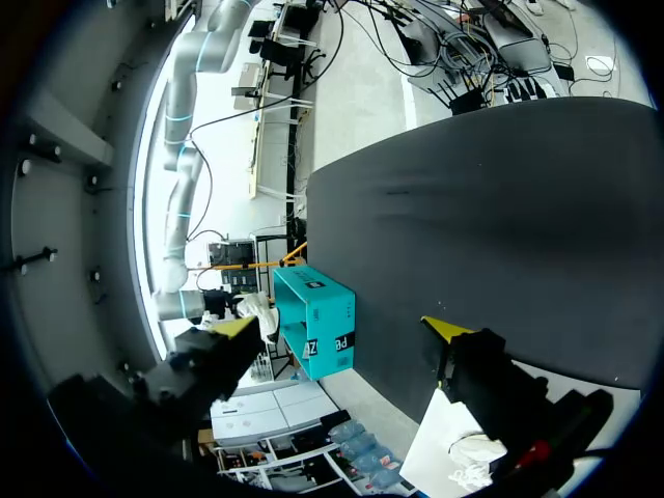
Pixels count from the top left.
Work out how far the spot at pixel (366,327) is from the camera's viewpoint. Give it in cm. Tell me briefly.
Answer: The spot at pixel (366,327) lies at roughly 59 centimetres from the camera.
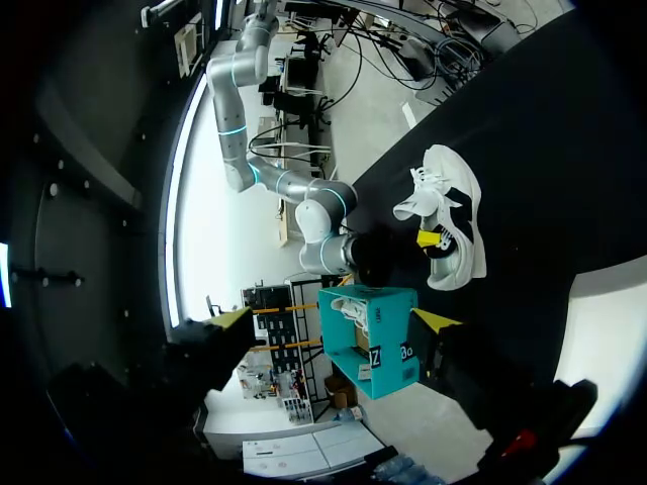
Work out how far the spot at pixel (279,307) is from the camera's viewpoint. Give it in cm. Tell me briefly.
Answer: The spot at pixel (279,307) lies at roughly 266 centimetres from the camera.
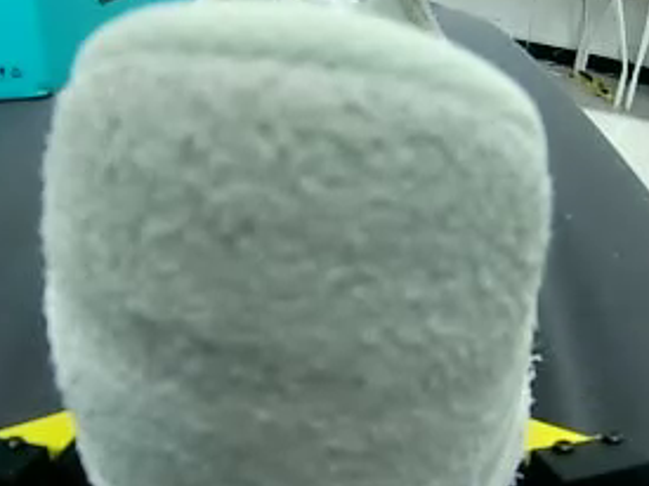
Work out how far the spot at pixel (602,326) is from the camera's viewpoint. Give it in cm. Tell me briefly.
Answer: The spot at pixel (602,326) lies at roughly 17 centimetres from the camera.
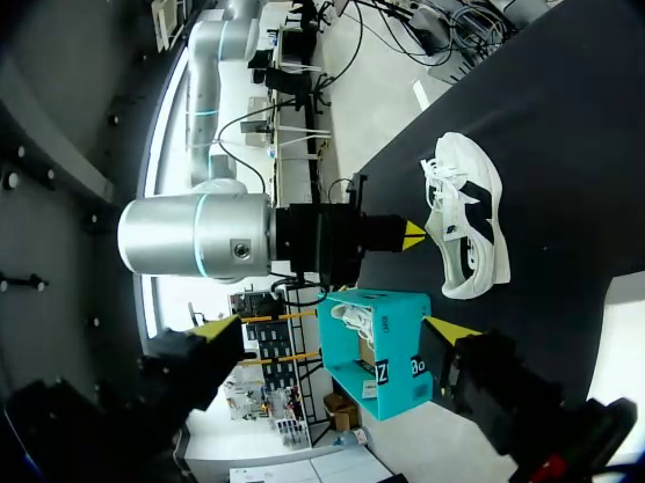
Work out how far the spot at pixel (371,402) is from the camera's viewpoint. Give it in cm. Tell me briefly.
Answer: The spot at pixel (371,402) lies at roughly 52 centimetres from the camera.
